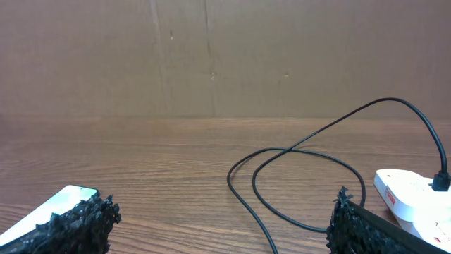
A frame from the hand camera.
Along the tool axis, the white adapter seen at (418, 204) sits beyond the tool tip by 13 centimeters.
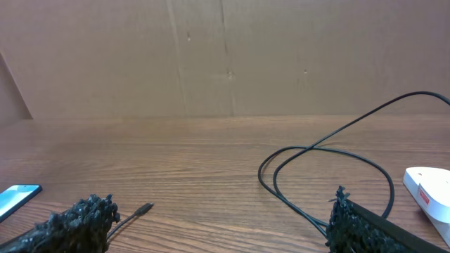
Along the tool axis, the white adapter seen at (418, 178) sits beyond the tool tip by 18 centimeters.
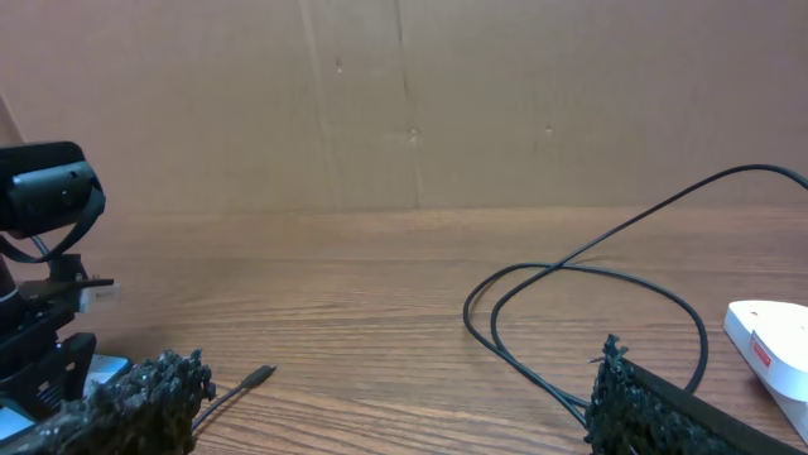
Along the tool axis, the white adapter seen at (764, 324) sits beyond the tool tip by 18 centimeters.
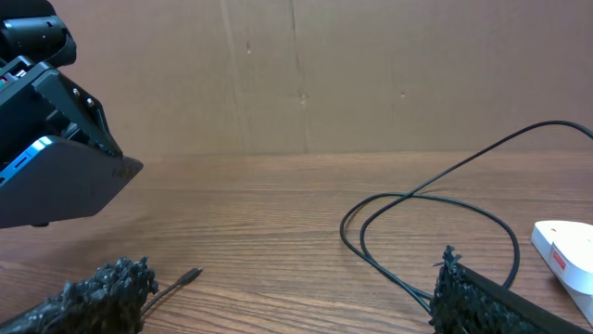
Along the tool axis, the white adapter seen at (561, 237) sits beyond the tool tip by 17 centimeters.
